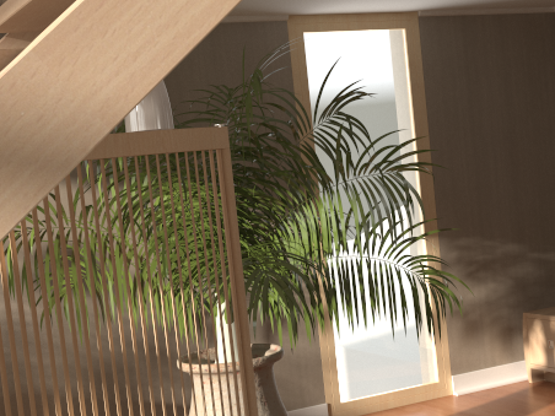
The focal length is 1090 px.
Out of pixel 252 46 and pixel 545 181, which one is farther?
pixel 545 181

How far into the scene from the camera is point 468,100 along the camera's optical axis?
6861 mm

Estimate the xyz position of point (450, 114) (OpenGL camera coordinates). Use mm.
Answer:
(1082, 584, -6800)

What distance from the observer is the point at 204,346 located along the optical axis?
20.0 ft

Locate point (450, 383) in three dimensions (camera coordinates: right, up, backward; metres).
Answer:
(1.09, -1.11, -6.79)

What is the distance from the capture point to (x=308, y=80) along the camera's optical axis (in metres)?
6.40

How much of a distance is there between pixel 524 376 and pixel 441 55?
84.4 inches

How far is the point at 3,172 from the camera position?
114cm

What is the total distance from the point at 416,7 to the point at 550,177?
152 centimetres

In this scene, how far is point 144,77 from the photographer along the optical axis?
1.21 meters

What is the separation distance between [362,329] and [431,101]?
148 centimetres

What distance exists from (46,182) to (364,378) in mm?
5536

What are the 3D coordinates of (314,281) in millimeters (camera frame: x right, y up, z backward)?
(163, -320, -4713)

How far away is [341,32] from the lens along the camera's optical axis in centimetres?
650

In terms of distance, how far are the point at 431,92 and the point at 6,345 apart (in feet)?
9.69

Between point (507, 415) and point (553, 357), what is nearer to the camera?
point (507, 415)

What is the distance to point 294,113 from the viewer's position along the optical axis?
634 cm

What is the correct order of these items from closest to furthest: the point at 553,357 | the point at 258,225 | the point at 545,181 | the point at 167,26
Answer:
the point at 167,26 < the point at 258,225 < the point at 553,357 < the point at 545,181

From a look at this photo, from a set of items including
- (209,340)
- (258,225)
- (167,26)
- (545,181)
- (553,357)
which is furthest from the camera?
(545,181)

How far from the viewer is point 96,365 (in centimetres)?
583

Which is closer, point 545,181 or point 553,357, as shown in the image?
point 553,357

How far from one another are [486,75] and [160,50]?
19.5 feet

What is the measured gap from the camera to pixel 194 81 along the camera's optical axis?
6.08 meters
